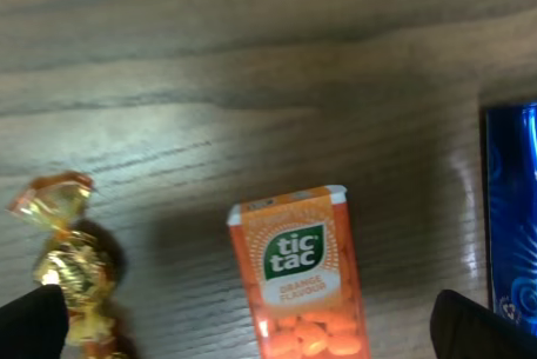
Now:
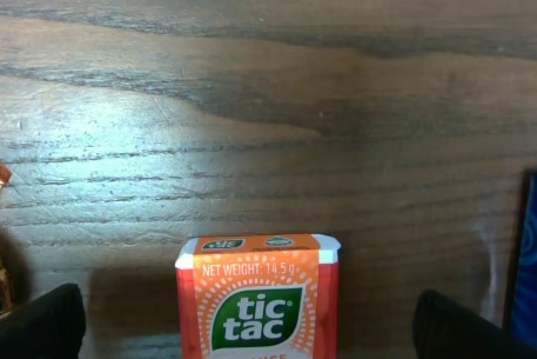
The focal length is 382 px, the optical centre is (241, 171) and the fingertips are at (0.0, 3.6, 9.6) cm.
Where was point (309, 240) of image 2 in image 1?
[323, 190]
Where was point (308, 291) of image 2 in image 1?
[328, 226]
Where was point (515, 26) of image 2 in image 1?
out of view
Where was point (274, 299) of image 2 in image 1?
[304, 236]
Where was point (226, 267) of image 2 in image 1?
[265, 219]
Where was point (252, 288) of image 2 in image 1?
[286, 231]
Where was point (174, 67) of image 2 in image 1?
[198, 80]
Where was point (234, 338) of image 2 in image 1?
[280, 269]
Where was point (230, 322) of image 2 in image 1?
[275, 258]
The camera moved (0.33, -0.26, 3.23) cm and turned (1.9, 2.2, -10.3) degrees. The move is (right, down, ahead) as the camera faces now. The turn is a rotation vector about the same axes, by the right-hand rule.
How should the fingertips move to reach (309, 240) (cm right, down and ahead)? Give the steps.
Same point in image 1: (323, 190)
Lens distortion: small
Corrected for the turn = (323, 190) rotated by (-1.9, -2.2, 10.3) degrees = (302, 215)
Shift in y = 215 − 240 = -25 px
Pixels from centre = 215 − 171 = 44 px
Depth = (focal length × move down − pixels from centre × move ahead) ÷ shift = (382 × (-0.26) − 44 × 3.23) ÷ (-25) = (-99.32 − 142.12) ÷ (-25) = -241.44 ÷ (-25) = 9.7 cm
Right of the camera = (x − centre x) × depth ÷ focal length = (309 − 241) × 9.7 ÷ 382 = 1.7 cm
Down from the camera = (y − centre y) × depth ÷ focal length = (240 − 171) × 9.7 ÷ 382 = 1.8 cm
Offset = (right, down, depth) − fingertips = (1.7, 1.8, 9.7) − (0.0, 3.6, 9.6) = (1.7, -1.8, 0.1) cm
Between the fingers? maybe
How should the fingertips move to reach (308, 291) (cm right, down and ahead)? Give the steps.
Same point in image 1: (328, 226)
Lens distortion: small
Corrected for the turn = (328, 226) rotated by (-1.9, -2.2, 10.3) degrees = (301, 252)
Shift in y = 252 − 291 = -39 px
Pixels from centre = 252 − 171 = 81 px
Depth = (focal length × move down − pixels from centre × move ahead) ÷ shift = (382 × (-0.26) − 81 × 3.23) ÷ (-39) = (-99.32 − 261.63) ÷ (-39) = -360.95 ÷ (-39) = 9.3 cm
Right of the camera = (x − centre x) × depth ÷ focal length = (308 − 241) × 9.3 ÷ 382 = 1.6 cm
Down from the camera = (y − centre y) × depth ÷ focal length = (291 − 171) × 9.3 ÷ 382 = 2.9 cm
Offset = (right, down, depth) − fingertips = (1.6, 2.9, 9.3) − (0.0, 3.6, 9.6) = (1.6, -0.7, -0.3) cm
Between the fingers? yes
